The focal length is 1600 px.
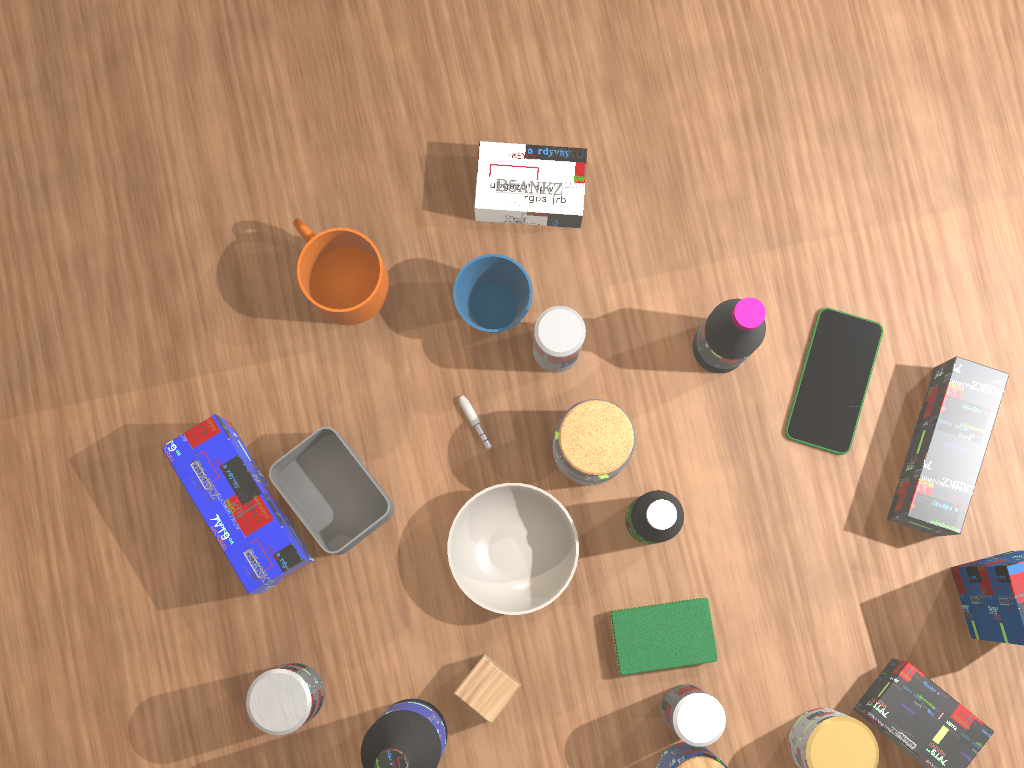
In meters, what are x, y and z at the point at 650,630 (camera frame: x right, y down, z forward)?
(0.148, 0.264, 1.709)

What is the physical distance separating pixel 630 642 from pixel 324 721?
341mm

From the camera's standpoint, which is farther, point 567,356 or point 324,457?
point 324,457

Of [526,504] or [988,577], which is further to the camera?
[526,504]

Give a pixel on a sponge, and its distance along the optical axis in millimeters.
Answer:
[663,636], 1708 millimeters

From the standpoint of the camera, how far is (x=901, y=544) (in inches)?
68.68

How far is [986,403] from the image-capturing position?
1670mm

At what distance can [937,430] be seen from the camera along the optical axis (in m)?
1.667

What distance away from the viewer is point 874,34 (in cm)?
181.4

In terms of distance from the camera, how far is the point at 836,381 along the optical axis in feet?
5.767

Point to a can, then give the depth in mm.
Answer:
(693, 715), 1591 mm

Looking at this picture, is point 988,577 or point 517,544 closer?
point 988,577

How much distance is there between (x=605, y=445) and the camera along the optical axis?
1.626m

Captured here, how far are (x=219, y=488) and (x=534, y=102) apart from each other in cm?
55.8

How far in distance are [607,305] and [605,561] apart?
0.928 feet

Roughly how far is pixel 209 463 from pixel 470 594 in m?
0.305

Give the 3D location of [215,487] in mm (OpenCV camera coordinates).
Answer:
(-308, 107, 1658)

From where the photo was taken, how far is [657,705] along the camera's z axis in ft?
5.656

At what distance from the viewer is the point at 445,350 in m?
1.771
